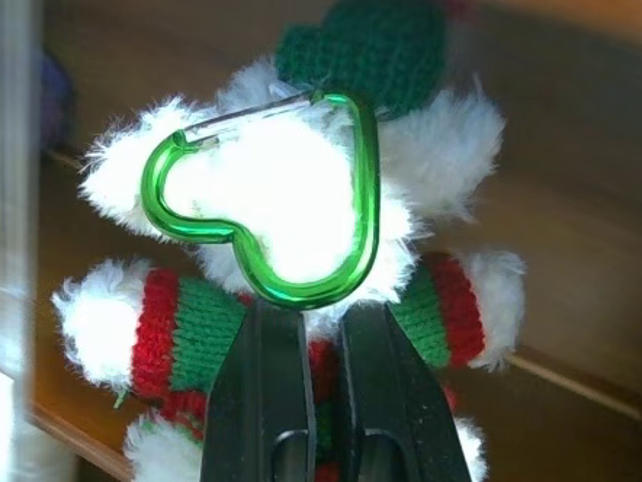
Between the toy at (289,276) and point (387,337), how far is it?
1.9 centimetres

From where this photo was taken, how far away is the toy at (289,276)?
9.6 centimetres

i need the depth for the green heart-shaped clip at (275,217)
9.4 centimetres

How far back from the lens is point (365,373)?
8.2 centimetres

Tell me if point (188,190) is nearer to the camera than 13 centimetres. Write 1 for yes and 0 for no.
1

how far away is point (387,337) from the camera in this shot
9.1 centimetres

In terms of distance from the camera, does point (272,475) exceed point (313,262)? Write 1 for yes and 0 for no.
0

